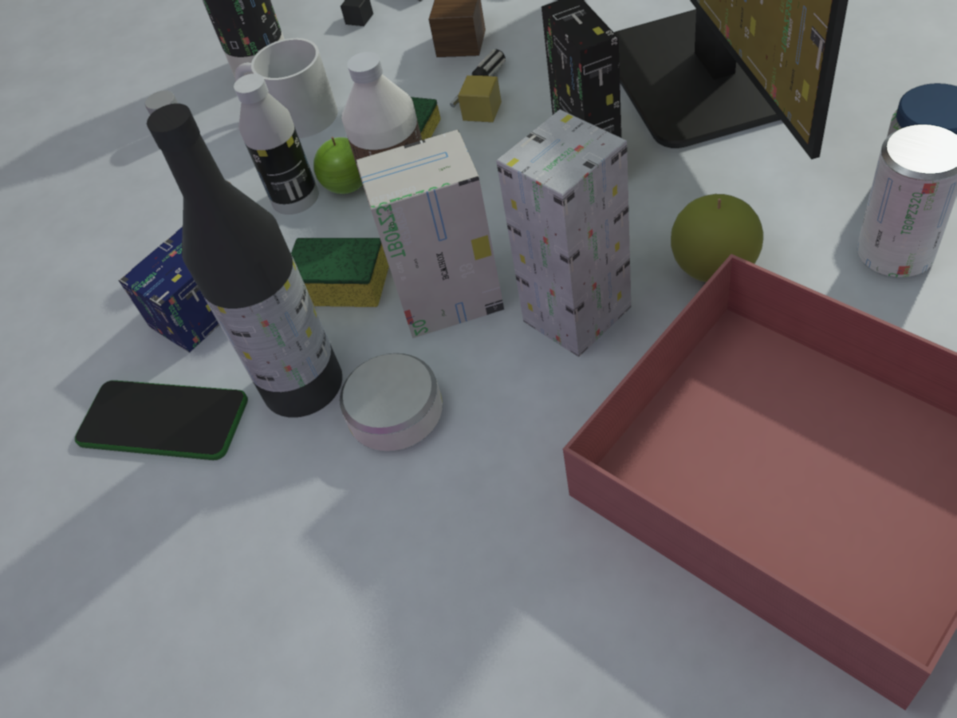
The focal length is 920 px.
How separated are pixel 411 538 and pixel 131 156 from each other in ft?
2.105

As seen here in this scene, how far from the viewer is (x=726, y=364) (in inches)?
31.04

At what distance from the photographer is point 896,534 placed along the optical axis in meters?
0.674

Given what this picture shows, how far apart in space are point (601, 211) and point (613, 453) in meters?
0.195

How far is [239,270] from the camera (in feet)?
2.229

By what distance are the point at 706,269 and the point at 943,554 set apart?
29.5 cm

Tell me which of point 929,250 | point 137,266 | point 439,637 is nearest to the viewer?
point 439,637

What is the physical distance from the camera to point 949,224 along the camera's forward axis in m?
0.850

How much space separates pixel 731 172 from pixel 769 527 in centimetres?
39.9

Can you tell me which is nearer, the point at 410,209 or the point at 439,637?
the point at 439,637

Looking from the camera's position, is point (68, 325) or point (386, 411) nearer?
point (386, 411)

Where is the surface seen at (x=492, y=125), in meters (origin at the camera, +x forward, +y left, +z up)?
(1.036, -0.016, 0.262)

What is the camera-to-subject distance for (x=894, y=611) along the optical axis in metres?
0.641

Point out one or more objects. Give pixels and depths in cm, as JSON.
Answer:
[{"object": "bottle", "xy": [247, 275], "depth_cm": 68.5}]

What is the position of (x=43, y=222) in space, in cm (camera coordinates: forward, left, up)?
(104.9, 49.5, 15.5)

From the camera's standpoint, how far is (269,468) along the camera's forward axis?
79.6cm

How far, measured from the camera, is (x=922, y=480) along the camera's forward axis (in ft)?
2.288

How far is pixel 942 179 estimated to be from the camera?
2.384 ft
